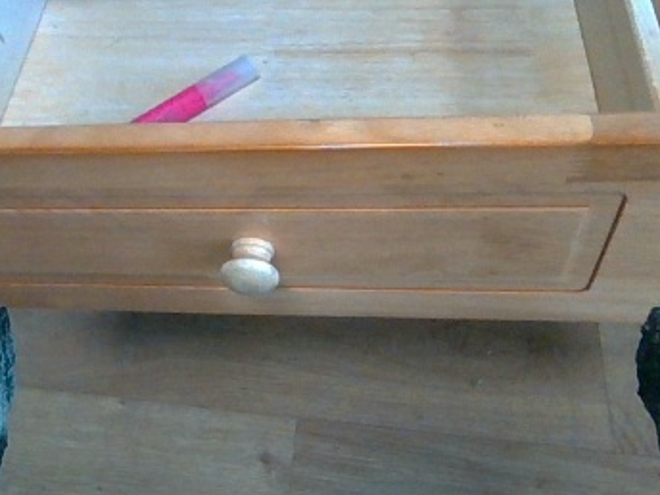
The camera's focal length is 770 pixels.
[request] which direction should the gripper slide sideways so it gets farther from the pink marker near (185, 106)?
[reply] Right.
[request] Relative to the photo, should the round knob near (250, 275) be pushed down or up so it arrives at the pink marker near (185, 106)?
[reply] Up.
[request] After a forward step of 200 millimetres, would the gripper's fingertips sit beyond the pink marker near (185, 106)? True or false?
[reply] False.
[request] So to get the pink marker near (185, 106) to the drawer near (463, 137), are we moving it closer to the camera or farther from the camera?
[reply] Closer.
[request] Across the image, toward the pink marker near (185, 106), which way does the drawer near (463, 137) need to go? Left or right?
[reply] Left.
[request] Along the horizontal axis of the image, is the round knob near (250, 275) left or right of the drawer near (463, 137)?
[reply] Left.
